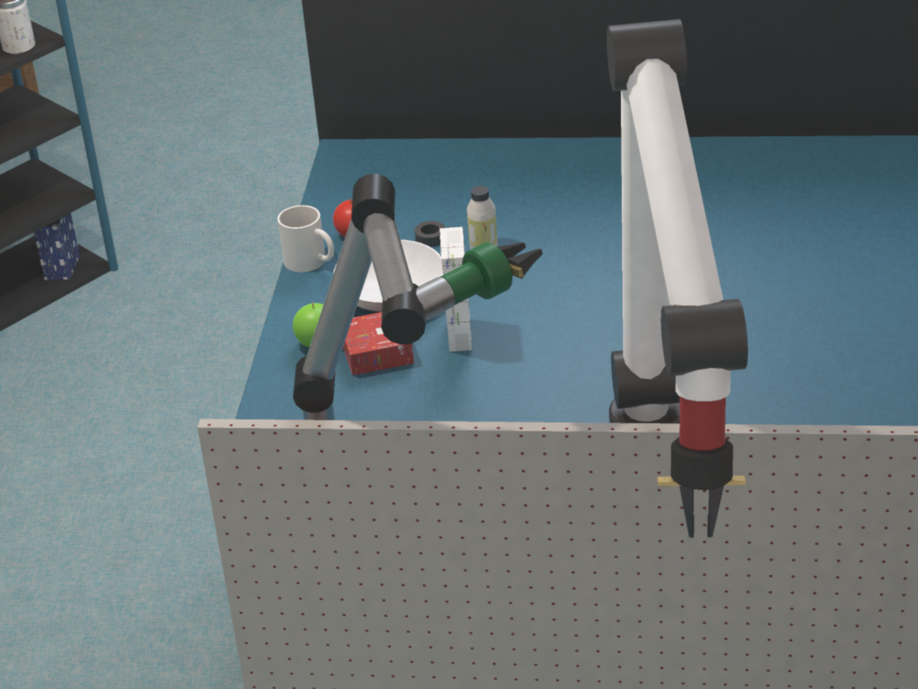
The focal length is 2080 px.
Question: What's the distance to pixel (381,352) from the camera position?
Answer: 3.27 meters

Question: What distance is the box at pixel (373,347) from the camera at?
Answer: 3.27 meters

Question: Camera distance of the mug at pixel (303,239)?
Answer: 3.49 meters

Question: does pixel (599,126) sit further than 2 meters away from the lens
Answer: Yes

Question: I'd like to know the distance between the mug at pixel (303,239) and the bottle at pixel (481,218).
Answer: 0.30 meters

